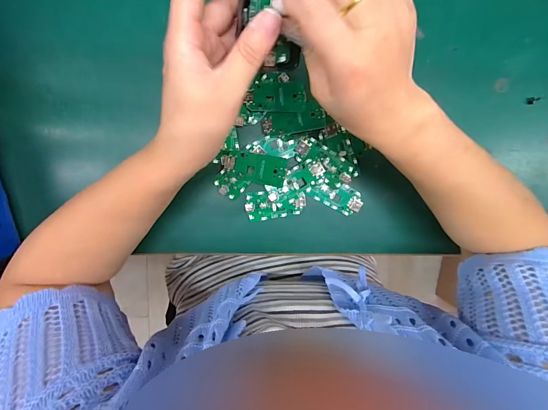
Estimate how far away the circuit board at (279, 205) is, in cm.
32.5
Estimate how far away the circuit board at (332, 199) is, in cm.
32.8
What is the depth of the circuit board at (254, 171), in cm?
31.2
